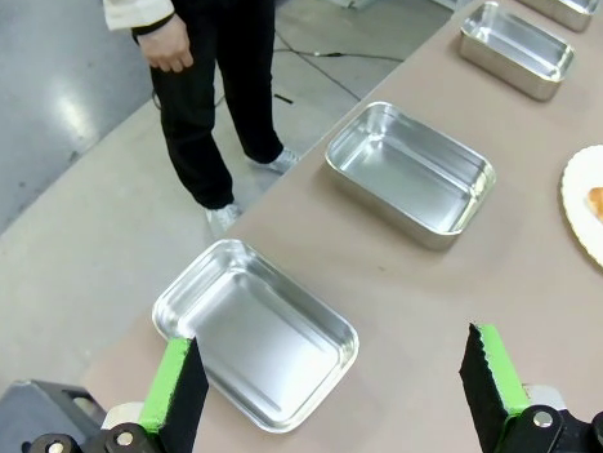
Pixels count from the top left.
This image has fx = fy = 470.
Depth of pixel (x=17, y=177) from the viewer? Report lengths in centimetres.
Pixel (x=17, y=177) sits 173.4 cm from the camera.
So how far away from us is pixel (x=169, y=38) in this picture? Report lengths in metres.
Pixel (x=169, y=38) is at a depth of 0.788 m.
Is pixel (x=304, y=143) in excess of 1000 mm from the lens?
Yes
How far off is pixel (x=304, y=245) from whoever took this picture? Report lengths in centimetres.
The range from the camera to pixel (x=304, y=245) is 53.7 cm.
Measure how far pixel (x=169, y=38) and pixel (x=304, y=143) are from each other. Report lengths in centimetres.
Pixel (x=169, y=38) and pixel (x=304, y=143) sit about 100.3 cm from each other.
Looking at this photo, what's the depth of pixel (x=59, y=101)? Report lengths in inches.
Seen from the camera, pixel (x=59, y=101) lies at a depth of 76.1 in.
